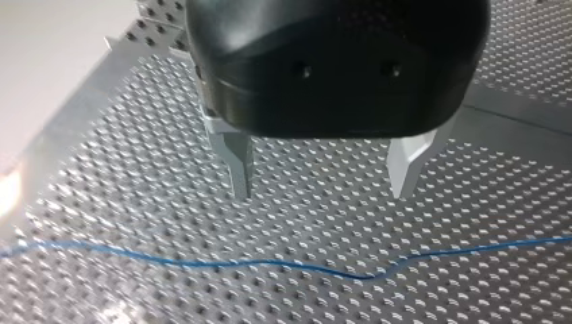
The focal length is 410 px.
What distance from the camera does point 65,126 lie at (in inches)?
18.81

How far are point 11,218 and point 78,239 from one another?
74 millimetres

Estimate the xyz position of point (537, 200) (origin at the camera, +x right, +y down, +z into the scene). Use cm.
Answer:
(28.4, 3.0, 47.3)

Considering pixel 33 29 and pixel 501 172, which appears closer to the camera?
pixel 501 172

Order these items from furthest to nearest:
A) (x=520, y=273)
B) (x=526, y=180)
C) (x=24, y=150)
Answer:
(x=526, y=180) → (x=24, y=150) → (x=520, y=273)

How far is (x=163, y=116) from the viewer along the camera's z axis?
49.8 centimetres

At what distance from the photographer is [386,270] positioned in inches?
16.03

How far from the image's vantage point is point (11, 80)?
4.830ft

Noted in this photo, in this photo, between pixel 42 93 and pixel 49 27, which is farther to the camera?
pixel 49 27

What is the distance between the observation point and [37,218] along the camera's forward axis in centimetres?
41.0

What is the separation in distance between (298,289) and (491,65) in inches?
17.75

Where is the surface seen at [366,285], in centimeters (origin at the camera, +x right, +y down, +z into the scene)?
(7.3, 10.7, 39.7)

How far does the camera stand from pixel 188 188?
44.3cm

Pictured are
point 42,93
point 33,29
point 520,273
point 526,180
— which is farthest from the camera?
point 33,29

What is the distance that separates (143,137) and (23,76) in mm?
1327

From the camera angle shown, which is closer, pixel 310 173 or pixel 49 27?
pixel 310 173

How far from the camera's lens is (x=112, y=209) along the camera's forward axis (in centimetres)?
42.2

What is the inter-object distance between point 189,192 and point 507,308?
13.32 inches

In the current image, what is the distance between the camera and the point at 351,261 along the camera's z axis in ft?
1.343

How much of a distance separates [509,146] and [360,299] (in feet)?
0.944

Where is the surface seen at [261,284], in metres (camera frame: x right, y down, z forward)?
(-0.028, 0.105, 0.392)

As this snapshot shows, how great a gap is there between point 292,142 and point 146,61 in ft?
0.764

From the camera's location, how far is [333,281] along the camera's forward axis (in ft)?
1.299
